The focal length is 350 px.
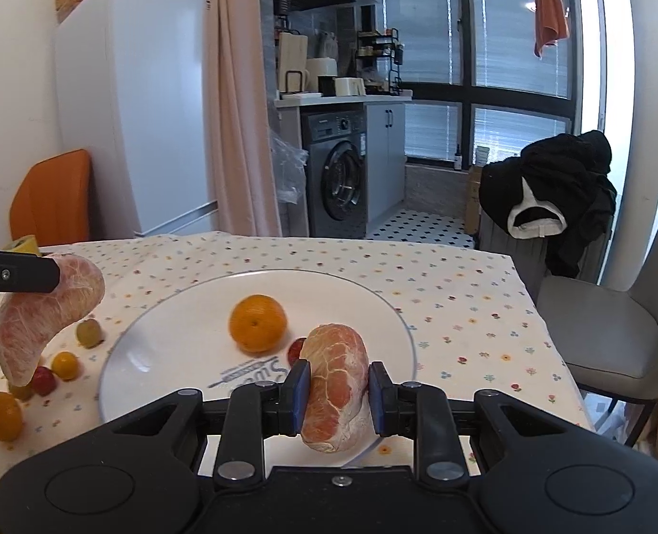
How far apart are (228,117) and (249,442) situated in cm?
121.5

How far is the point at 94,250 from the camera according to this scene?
1.579ft

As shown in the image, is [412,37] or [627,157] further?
[412,37]

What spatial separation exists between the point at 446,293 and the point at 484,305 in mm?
39

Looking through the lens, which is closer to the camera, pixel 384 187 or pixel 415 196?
pixel 384 187

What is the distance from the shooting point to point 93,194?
1.005m

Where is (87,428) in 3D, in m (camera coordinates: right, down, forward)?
(-0.172, 0.111, 0.189)

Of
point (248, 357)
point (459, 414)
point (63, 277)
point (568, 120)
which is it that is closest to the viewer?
point (459, 414)

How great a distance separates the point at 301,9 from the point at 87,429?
8.036 ft

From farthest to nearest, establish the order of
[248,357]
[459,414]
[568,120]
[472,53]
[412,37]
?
1. [412,37]
2. [472,53]
3. [568,120]
4. [248,357]
5. [459,414]

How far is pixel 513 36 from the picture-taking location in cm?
183.1

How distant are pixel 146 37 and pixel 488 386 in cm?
114.1

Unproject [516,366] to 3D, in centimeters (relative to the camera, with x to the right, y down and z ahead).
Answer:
(13.8, 7.2, 22.9)

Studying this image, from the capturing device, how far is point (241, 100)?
110.5 cm

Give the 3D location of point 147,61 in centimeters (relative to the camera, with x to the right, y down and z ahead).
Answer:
(-53.2, -60.6, 81.3)

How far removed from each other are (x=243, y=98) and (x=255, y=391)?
1.218 meters

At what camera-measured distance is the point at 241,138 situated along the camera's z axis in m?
1.146

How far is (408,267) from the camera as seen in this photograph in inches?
14.82

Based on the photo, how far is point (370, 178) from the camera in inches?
85.15

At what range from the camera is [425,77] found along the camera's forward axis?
2337 mm

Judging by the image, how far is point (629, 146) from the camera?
29.05 inches

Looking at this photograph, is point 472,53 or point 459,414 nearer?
point 459,414

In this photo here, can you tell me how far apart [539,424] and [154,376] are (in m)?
0.238
